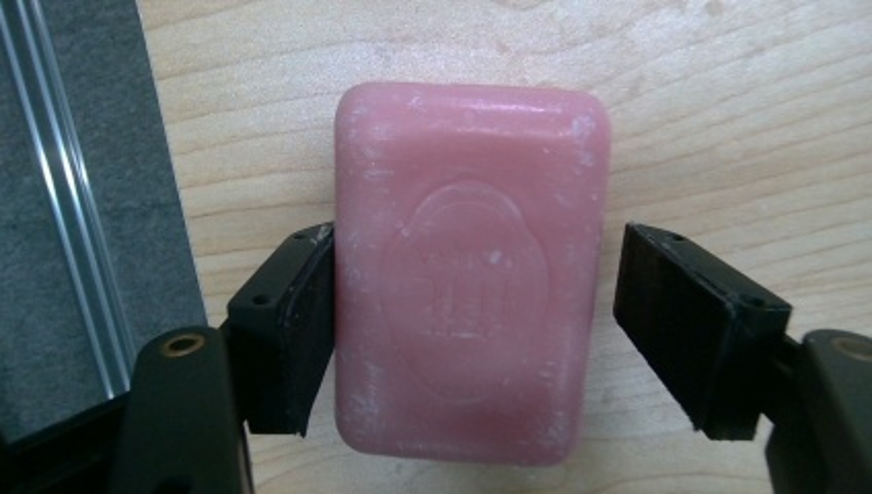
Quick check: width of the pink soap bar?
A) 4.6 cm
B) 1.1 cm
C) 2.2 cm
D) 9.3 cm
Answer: A
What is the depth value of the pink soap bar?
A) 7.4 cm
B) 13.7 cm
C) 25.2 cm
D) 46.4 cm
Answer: A
